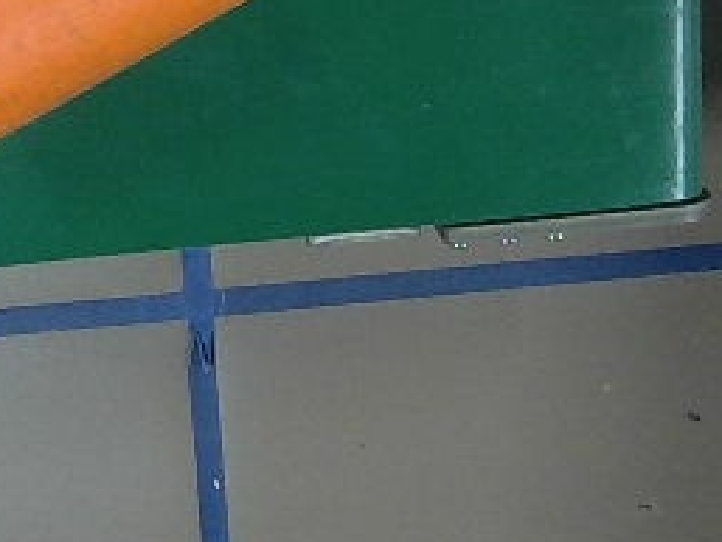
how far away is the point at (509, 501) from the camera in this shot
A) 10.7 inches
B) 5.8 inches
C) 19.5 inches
C)
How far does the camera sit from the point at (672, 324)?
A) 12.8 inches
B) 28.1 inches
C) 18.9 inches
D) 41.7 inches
C)
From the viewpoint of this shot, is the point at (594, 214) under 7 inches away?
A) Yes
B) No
B)
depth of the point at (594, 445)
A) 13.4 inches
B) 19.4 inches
B)
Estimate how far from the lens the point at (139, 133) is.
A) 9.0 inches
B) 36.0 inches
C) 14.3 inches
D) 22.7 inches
C)
